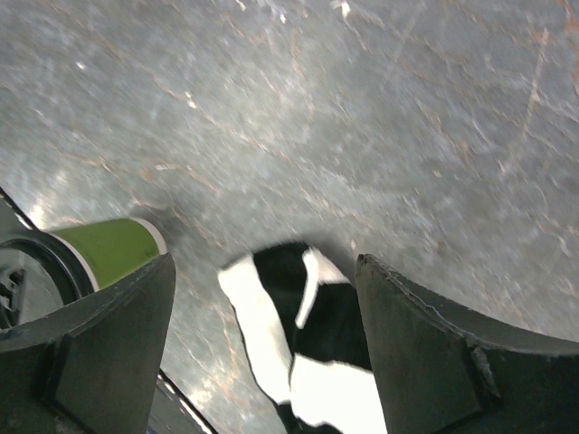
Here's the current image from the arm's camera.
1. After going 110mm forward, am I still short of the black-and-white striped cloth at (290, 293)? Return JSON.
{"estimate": false}
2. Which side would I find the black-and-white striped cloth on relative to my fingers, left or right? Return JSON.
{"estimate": "right"}
